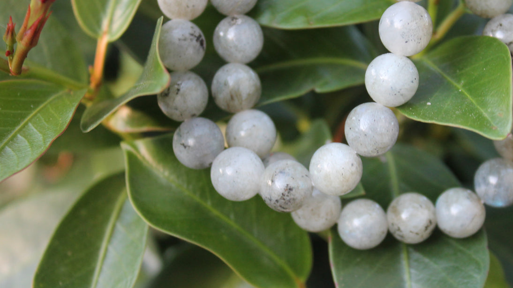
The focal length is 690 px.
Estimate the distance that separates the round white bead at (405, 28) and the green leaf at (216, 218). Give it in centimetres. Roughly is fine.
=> About 4 cm.
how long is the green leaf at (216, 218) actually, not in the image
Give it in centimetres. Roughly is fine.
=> About 4 cm.
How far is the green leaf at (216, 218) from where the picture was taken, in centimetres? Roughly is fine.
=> About 12 cm.
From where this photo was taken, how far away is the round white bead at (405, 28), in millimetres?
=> About 103 mm.
